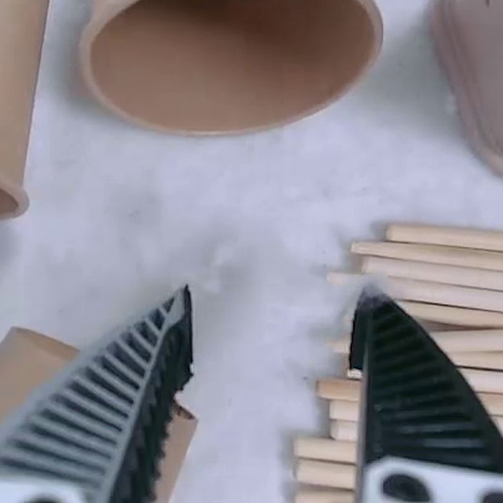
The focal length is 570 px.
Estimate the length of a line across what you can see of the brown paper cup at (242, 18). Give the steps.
Physical size ≈ 6.3 cm
Endpoints: (91, 18), (380, 18)
Apparent size = 380 - 91 = 289 px
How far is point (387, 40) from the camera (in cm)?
16.3
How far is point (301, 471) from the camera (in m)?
0.142
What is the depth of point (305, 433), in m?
0.149
